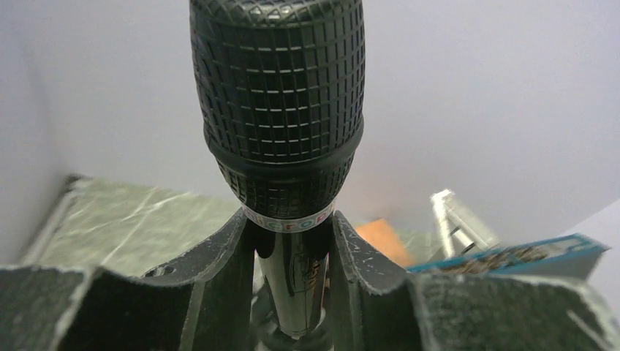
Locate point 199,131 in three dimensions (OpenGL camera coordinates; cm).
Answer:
(-19.7, 8.4, -56.9)

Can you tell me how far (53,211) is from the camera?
573 mm

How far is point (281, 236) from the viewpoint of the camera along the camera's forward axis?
0.11 m

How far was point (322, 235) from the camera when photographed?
0.12 meters

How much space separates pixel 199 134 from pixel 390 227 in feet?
1.60

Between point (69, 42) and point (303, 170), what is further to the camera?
point (69, 42)

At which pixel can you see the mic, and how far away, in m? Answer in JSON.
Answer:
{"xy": [276, 95], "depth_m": 0.070}

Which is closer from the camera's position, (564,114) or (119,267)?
(119,267)

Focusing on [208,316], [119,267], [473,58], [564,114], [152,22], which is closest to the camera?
[208,316]

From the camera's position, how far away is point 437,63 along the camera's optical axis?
490 mm

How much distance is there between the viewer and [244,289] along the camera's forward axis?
4.07 inches

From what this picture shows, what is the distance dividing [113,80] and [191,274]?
20.99 inches

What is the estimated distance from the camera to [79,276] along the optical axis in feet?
0.11

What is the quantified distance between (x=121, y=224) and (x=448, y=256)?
56.5 centimetres

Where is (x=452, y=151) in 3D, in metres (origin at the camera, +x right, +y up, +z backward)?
(0.282, 0.052, -0.621)

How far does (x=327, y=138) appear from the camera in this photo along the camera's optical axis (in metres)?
0.08

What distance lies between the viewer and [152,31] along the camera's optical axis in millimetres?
441

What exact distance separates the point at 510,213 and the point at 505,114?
1.075 feet
